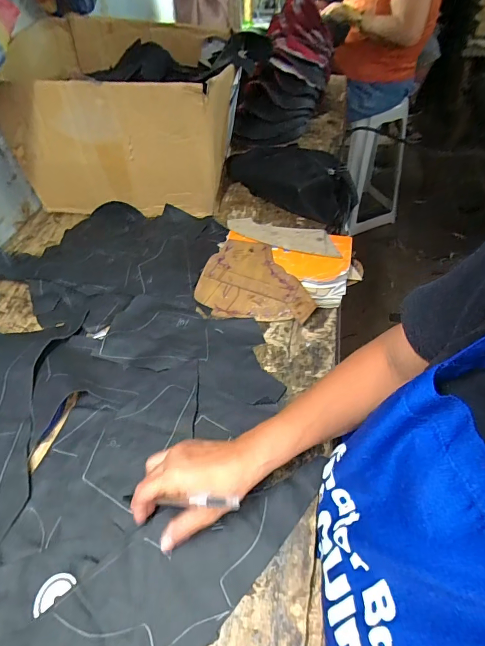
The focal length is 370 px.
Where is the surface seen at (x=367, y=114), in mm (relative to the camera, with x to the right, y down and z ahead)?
(488, -818, 1452)

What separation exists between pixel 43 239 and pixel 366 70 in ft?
3.901

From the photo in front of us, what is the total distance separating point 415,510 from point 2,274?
661 millimetres

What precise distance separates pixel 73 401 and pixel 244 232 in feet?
1.180

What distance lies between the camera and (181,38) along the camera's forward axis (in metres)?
0.772

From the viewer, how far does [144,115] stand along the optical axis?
0.578 m

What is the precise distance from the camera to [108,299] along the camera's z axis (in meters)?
0.591

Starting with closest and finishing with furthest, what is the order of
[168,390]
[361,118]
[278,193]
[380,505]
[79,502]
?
[380,505], [79,502], [168,390], [278,193], [361,118]

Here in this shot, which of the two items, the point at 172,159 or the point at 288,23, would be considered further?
the point at 288,23

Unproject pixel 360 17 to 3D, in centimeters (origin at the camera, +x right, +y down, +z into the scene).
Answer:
(39.1, -101.4, 122.7)

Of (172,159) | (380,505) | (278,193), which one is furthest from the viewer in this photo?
(278,193)

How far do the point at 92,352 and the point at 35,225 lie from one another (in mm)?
377

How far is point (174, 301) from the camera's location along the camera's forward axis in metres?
0.578

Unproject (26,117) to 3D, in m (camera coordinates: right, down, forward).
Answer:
(-0.340, -0.324, 0.584)

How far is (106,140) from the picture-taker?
24.04 inches

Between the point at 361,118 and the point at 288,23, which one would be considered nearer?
the point at 288,23

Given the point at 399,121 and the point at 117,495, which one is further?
the point at 399,121

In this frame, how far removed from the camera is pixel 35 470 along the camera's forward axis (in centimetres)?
42.1

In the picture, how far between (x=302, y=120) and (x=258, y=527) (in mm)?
931

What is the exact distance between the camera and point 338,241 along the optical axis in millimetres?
597

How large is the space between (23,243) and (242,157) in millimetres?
475

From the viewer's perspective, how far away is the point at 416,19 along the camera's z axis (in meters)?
1.206

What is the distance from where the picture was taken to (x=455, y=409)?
0.775ft
